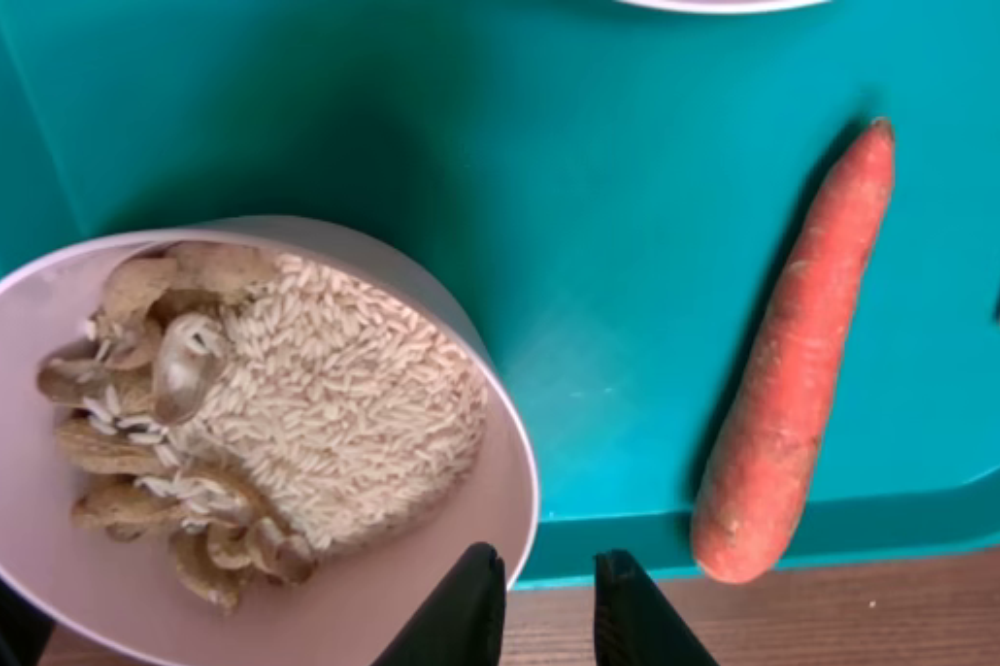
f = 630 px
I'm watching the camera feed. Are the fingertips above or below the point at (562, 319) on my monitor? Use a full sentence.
In the photo, the fingertips are below the point at (562, 319).

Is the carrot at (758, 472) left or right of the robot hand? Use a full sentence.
The lateral correction needed for the carrot at (758, 472) is to the right.

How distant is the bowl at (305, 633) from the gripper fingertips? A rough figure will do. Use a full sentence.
The distance from the fingertips to the bowl at (305, 633) is 10 cm.

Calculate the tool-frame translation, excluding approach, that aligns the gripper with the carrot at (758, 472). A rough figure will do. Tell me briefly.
Go 6 cm to the right and 3 cm down.

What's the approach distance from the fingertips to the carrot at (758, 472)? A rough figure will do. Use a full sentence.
For the fingertips to be even with the carrot at (758, 472), the arm must advance 7 cm.

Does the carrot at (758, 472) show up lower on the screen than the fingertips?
No.

